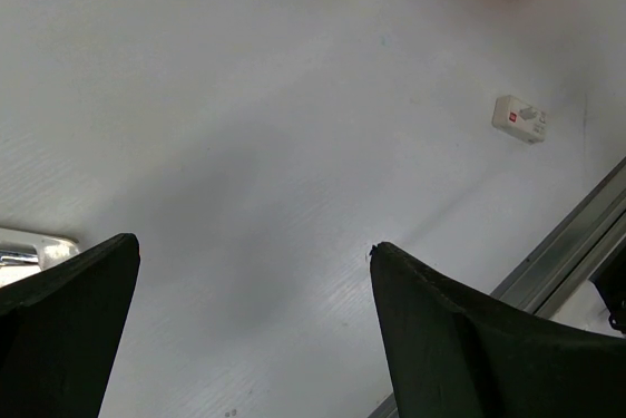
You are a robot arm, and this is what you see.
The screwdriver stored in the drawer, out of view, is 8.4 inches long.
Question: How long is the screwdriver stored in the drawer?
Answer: The screwdriver is 8.4 inches long.

Question: Tell me the width of the small white block seen at <519, 118> in the real world. Round it. Write numbers in words.
Answer: Three centimetres

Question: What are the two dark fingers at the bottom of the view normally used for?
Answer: They are used for gripping and picking up objects.

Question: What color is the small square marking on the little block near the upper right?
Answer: Red

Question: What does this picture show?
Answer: A close view of a pale grey-white surface between two dark gripper fingers, with a small white block at the upper right, a metal rail at the lower right and a shiny metallic object at the left edge.

